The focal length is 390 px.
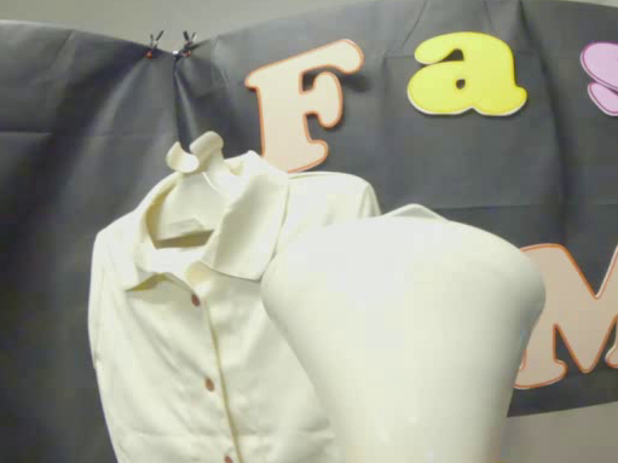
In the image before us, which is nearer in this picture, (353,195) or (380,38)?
(353,195)

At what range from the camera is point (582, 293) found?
0.57 m

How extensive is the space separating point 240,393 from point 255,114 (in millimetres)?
679

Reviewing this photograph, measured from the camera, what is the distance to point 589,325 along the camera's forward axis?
1.819 ft

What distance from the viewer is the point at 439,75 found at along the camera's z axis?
71.4 cm

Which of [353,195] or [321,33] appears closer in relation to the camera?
[353,195]

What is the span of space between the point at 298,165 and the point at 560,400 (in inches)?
29.33

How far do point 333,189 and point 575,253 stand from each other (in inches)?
19.69

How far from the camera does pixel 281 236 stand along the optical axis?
36.6 centimetres

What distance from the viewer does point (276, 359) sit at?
0.34 meters

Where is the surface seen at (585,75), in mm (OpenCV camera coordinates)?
(534, -418, 612)

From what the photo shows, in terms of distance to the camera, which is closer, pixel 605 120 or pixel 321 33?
pixel 605 120

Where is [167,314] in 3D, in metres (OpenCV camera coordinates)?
(-0.157, 0.092, 0.392)

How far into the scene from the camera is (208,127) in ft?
2.87

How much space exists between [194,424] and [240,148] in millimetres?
639

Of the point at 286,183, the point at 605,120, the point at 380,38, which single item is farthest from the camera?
the point at 380,38

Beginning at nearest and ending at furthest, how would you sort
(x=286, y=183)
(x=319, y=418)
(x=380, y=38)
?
(x=319, y=418) < (x=286, y=183) < (x=380, y=38)

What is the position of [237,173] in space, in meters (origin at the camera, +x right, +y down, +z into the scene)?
(-0.080, -0.073, 0.417)

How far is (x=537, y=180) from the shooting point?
624mm

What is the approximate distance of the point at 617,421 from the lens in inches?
14.47

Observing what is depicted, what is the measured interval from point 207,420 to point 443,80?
769 mm

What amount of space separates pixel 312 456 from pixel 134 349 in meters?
0.25

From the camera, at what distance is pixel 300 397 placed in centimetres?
32.3
